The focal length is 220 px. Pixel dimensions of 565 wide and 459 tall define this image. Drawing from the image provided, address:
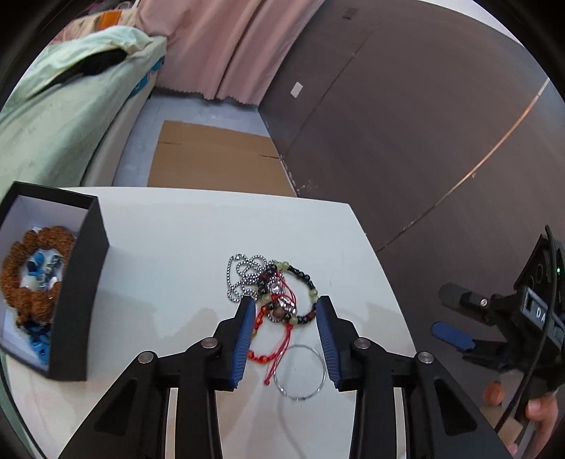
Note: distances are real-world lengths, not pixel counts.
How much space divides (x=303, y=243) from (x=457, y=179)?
0.509m

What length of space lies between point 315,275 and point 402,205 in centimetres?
50.7

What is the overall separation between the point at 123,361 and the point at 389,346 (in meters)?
0.264

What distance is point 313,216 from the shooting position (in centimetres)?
27.8

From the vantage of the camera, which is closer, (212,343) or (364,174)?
(212,343)

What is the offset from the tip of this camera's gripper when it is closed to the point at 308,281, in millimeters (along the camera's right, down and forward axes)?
(25, 2, 85)

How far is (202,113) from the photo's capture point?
1.106 m

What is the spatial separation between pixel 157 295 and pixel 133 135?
1.064 m

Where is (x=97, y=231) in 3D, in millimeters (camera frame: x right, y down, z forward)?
(-128, -10, 109)

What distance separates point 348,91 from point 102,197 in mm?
940

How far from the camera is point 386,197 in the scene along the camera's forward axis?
63.3 cm

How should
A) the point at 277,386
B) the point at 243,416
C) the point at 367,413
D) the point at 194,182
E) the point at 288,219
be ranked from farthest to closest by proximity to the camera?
1. the point at 194,182
2. the point at 288,219
3. the point at 277,386
4. the point at 243,416
5. the point at 367,413

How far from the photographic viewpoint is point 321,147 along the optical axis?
0.884 m

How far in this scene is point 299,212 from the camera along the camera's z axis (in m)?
0.270

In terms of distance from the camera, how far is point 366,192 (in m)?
0.699

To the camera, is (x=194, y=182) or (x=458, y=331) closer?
(x=458, y=331)

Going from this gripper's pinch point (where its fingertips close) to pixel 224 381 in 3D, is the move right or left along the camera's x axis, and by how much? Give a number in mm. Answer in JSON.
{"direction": "left", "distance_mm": 20}

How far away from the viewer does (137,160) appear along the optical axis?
71.2cm

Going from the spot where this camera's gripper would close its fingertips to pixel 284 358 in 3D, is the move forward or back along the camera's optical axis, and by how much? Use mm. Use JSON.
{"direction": "forward", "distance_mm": 33}

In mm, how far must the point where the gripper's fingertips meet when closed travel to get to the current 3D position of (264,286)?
56

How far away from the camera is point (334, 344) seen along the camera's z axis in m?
0.079

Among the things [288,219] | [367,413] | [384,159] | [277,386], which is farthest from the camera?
[384,159]

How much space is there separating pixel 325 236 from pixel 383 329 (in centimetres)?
13.7

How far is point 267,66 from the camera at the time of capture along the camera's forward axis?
1.072 meters

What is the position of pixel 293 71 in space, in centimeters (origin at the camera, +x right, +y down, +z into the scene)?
(5.8, -108.0, 103.2)

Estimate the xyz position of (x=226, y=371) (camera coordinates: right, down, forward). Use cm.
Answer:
(-2.0, 4.3, 6.4)

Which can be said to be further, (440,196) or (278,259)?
(440,196)
